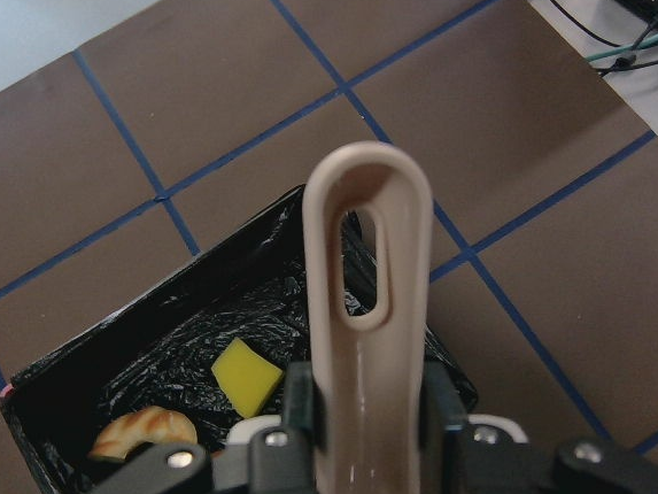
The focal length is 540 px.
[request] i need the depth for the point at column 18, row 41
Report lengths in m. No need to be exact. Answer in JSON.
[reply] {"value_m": 0.67}
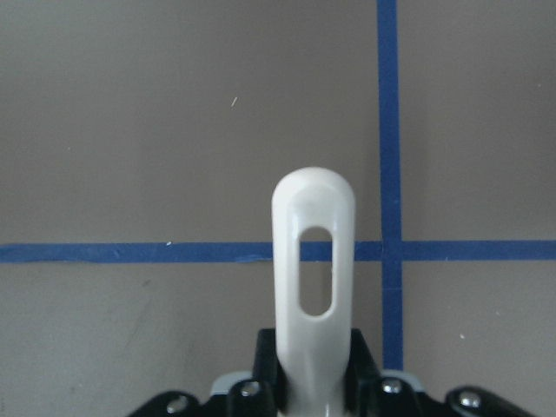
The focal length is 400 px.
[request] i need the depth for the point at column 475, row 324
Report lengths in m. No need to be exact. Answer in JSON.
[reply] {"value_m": 0.20}
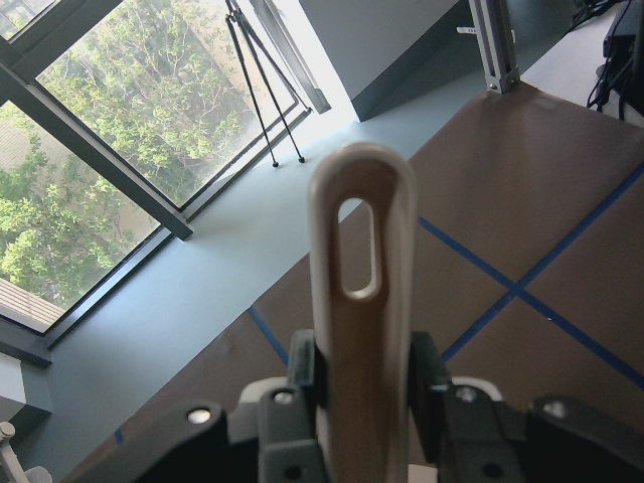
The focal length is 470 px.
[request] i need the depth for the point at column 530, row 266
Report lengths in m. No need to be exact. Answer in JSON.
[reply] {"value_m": 0.49}
